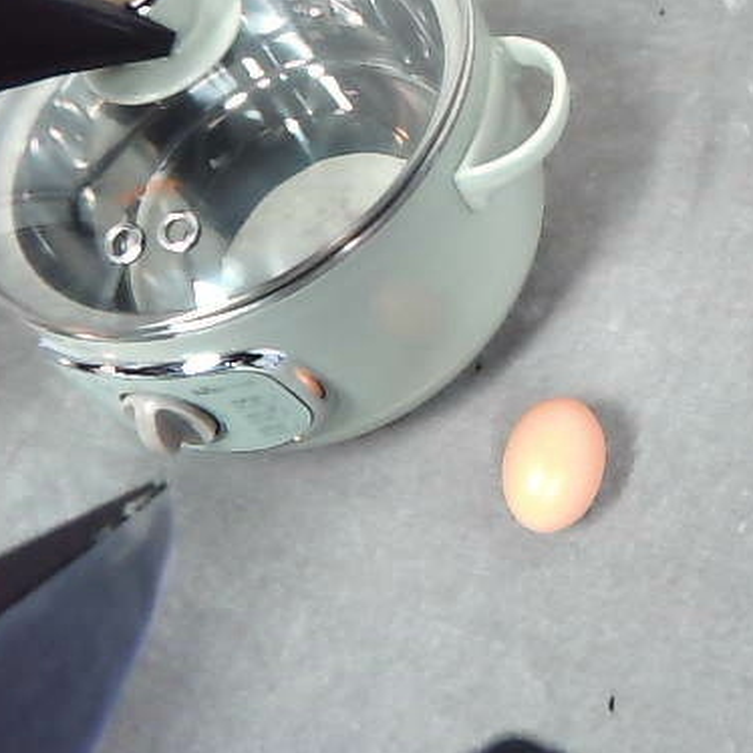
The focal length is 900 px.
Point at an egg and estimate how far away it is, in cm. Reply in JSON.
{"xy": [554, 460], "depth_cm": 37.3}
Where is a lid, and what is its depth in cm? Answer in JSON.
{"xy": [204, 174], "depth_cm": 47.1}
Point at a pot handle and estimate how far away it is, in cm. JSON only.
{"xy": [478, 182], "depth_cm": 34.8}
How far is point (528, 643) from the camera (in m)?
0.378
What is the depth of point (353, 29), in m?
0.441
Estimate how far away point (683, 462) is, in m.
0.396
